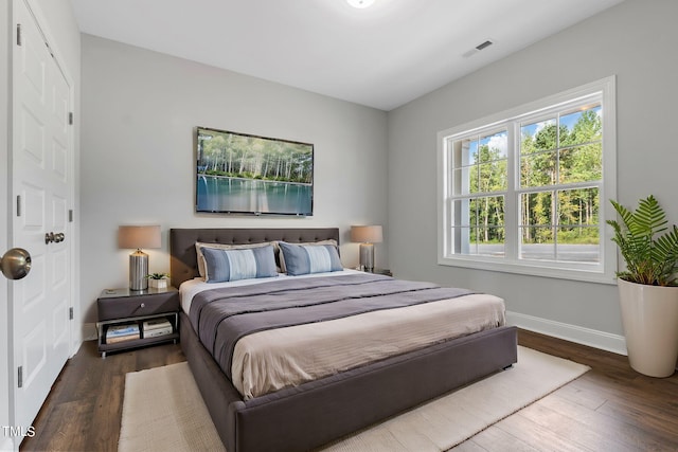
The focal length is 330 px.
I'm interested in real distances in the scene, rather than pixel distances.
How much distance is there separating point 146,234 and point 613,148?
423 cm

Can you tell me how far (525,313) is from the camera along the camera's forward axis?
3428 millimetres

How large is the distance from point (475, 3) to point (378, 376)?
9.63 feet

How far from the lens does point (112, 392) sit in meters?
2.12

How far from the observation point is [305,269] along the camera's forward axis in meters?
3.54

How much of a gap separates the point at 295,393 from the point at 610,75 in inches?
138

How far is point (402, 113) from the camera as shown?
194 inches

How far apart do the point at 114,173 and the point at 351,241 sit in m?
2.93

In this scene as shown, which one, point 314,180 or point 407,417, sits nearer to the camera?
point 407,417

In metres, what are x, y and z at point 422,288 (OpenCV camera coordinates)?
(0.69, 0.52, 2.69)

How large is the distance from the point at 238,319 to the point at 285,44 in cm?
276

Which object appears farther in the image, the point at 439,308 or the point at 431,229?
the point at 431,229

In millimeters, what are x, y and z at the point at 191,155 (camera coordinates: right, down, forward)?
(-1630, -783, 3590)

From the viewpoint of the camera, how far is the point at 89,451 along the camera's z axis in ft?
5.09

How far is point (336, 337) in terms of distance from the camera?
5.58 feet

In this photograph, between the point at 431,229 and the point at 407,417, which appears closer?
the point at 407,417

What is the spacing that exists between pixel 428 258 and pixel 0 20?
170 inches

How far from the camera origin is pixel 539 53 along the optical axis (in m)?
3.26

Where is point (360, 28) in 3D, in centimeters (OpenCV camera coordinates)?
(20, -183, 300)

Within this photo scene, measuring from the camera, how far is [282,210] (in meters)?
4.13

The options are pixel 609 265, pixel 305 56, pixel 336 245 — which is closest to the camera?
pixel 609 265

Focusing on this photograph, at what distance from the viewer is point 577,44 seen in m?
2.98

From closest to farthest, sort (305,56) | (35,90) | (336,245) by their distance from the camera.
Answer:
1. (35,90)
2. (305,56)
3. (336,245)
